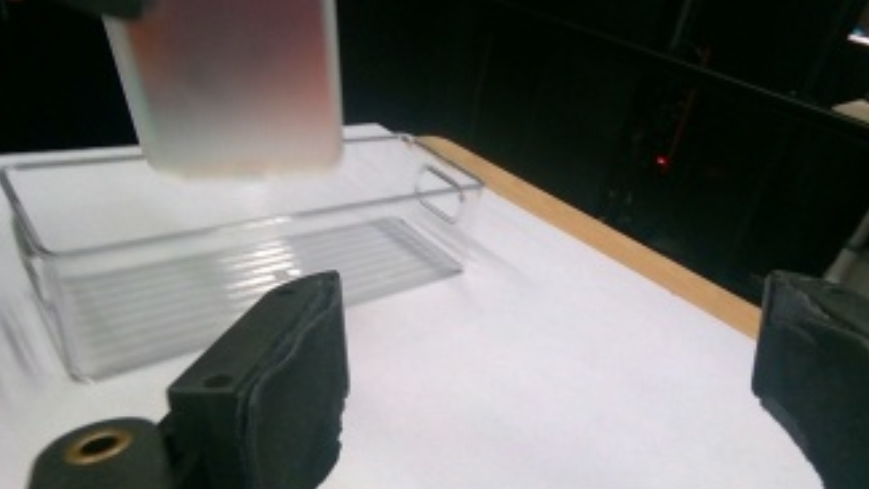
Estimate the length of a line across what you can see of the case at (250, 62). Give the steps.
Physical size ~ 7.2 cm
Edge pixels: (116, 62), (338, 62)
Size in pixels = 338 - 116 = 222 px
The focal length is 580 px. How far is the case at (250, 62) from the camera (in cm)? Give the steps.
Depth = focal length * physical size / size in pixels = 580 * 7.2 / 222 = 18.8 cm
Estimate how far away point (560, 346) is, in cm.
38.9
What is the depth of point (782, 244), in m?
1.686
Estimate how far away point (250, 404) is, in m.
0.062
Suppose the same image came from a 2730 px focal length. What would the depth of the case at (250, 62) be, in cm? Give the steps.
Depth = focal length * physical size / size in pixels = 2730 * 7.2 / 222 = 88.5 cm
